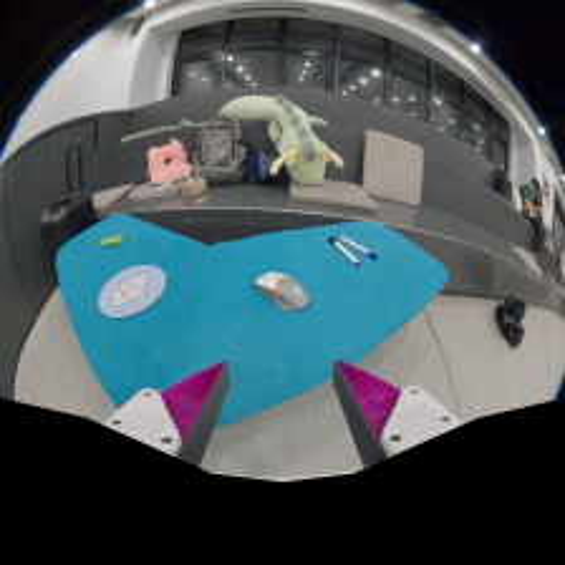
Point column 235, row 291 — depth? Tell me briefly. That's 48.5 cm.
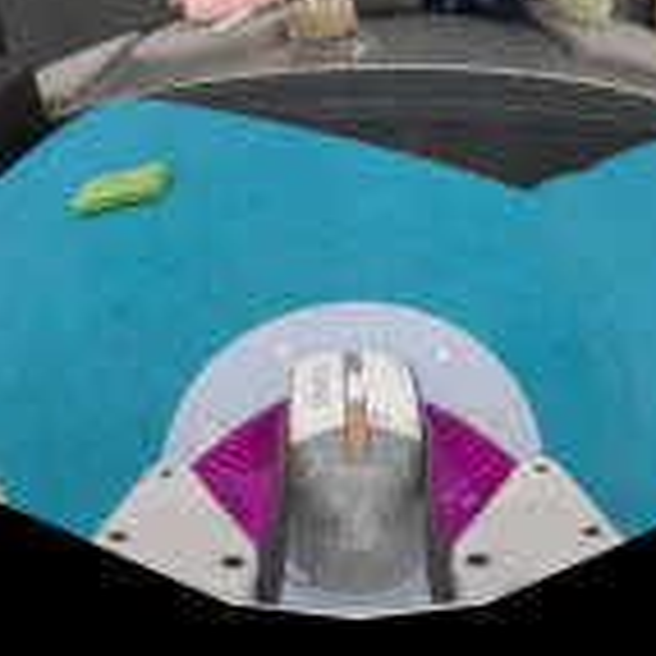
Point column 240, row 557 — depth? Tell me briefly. That's 7.5 cm.
